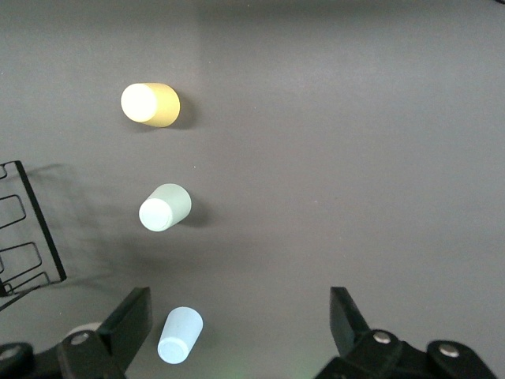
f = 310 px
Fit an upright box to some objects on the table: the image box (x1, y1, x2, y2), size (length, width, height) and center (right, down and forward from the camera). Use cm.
- yellow cup: [121, 83, 180, 127], [6.9, 6.6, 8.3], [-16.1, -13.7, 50.1] cm

